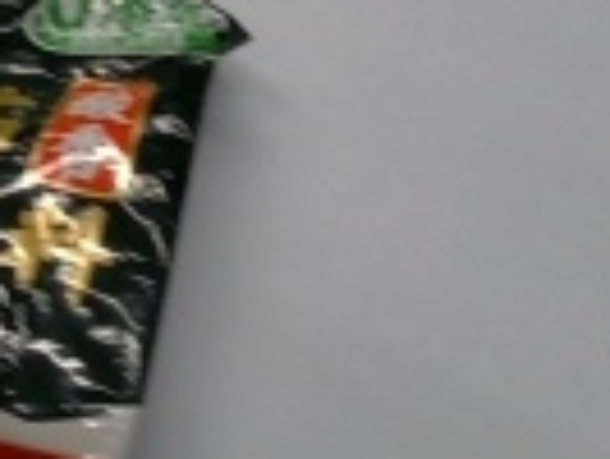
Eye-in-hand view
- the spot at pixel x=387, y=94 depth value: 24.5 centimetres.
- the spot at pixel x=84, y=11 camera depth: 19.6 centimetres.
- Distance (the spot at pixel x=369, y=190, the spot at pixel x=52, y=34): 7.6 centimetres.
